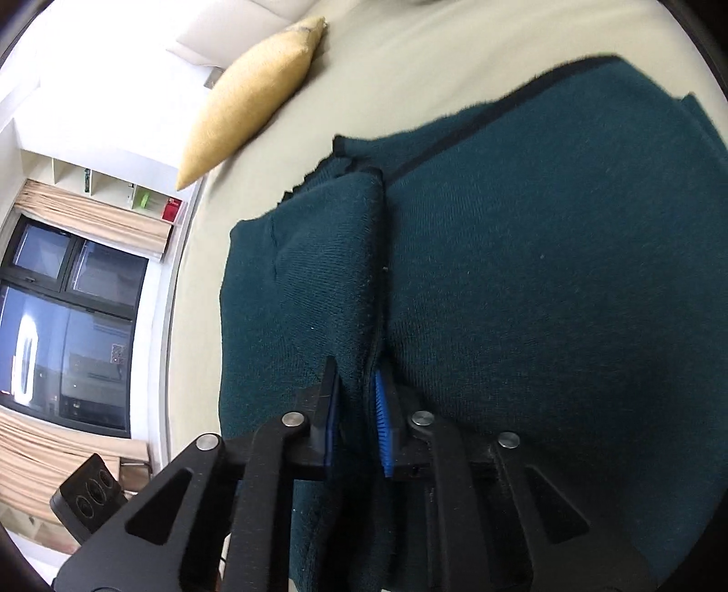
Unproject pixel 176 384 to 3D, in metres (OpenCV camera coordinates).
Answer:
(-0.332, 0.166, 0.423)

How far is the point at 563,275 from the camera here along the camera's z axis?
75mm

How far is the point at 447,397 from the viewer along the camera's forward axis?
0.095 m

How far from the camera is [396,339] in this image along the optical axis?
0.379 feet

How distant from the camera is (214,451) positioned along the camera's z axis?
59 mm

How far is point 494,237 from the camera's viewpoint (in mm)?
97

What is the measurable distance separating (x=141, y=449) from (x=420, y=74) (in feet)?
8.836

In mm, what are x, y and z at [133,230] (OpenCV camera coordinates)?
(-1891, -539, 1792)

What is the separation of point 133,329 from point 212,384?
243.8 cm

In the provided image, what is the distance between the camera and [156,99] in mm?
1197

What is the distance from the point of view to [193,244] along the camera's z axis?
57.7 cm

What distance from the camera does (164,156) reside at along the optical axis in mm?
1427

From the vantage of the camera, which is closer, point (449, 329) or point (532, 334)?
point (532, 334)

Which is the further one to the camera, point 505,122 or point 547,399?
point 505,122

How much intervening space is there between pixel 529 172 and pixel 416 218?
57 millimetres

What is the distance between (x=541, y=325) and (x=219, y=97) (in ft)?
1.752

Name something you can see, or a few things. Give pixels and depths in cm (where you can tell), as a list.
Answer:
- garment (546, 273): 8.0 cm
- dark window (68, 318)

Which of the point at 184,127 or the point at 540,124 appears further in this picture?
the point at 184,127
